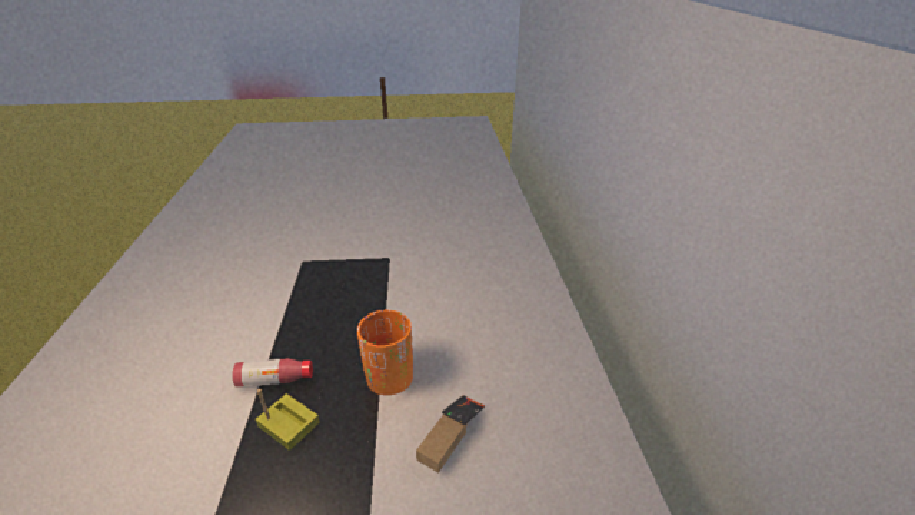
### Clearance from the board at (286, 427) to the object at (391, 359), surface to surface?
99 mm

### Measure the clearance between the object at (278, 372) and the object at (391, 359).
95 mm

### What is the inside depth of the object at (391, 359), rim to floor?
118 mm

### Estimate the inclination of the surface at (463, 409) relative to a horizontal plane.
24°

